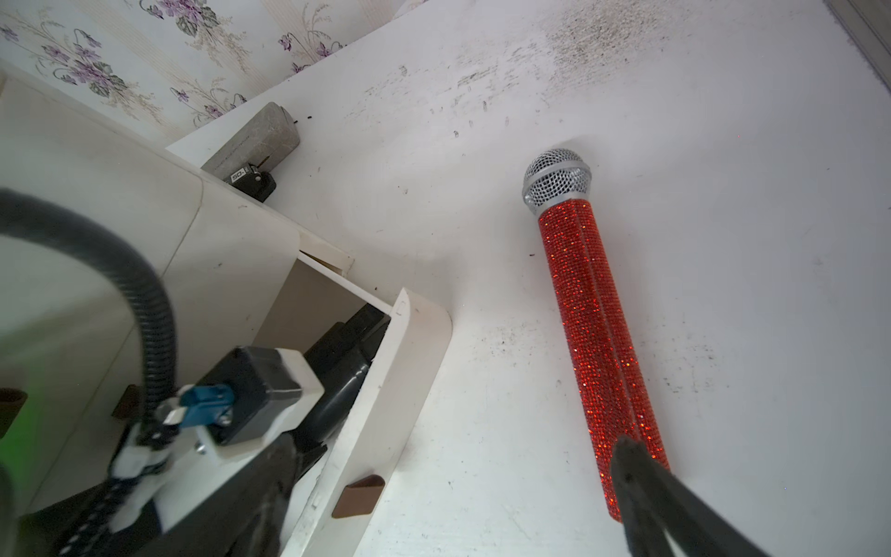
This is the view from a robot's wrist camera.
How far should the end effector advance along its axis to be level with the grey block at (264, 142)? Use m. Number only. 0.373
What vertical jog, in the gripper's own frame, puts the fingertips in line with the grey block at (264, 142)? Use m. up by 0.053
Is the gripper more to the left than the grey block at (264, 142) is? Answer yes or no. no
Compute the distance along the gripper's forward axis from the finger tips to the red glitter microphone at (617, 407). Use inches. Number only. 2.8
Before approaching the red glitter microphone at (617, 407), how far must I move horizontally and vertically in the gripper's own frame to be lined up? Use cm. right by 9.9, down by 5.9
